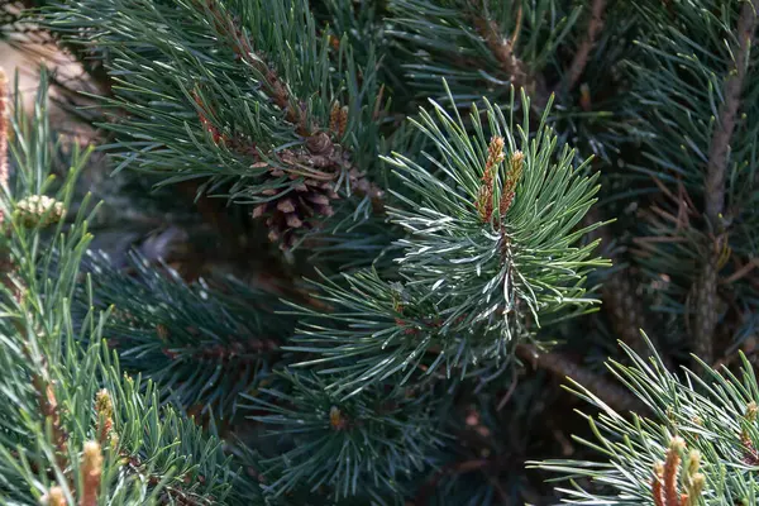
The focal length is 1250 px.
Which of these two is further from the camera: the reddish brown branch located at (580,377), the conifer sprig located at (462,256)? Tell me briefly.
The reddish brown branch, it's more distant.

The pine bud located at (490,178) is how far from the camera? Tell me briefly.
Roughly 53.9 cm.

Point (518,74) closer than point (538,277)?
Nope.

